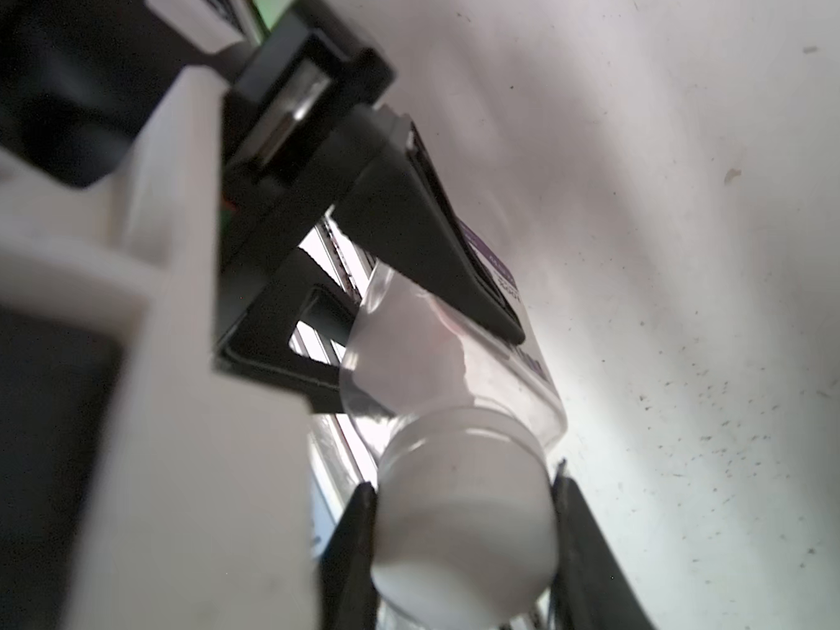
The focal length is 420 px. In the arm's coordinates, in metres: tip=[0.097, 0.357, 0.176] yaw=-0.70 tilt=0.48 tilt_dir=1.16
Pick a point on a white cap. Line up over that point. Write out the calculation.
White cap: at (464, 549)
Spot straight below the gripper: (468, 503)
Gap right in the image ≈ 0.001 m
Gap up in the image ≈ 0.000 m
Image right, in the arm's axes = (cos(yaw), sin(yaw)) = (cos(-0.70), sin(-0.70)) = (0.765, -0.644)
Image up, in the arm's axes = (-sin(yaw), cos(yaw)) = (0.644, 0.765)
Move = gap right × image right + gap up × image up = 0.001 × (0.765, -0.644) + 0.000 × (0.644, 0.765) = (0.001, -0.001) m
New position = tip + move = (0.097, 0.357) + (0.001, -0.001) = (0.098, 0.356) m
Distance to move = √(0.001² + (-0.001)²) = 0.001 m
Lined up to begin with (within 0.02 m)? 0.001 < 0.02, so yes
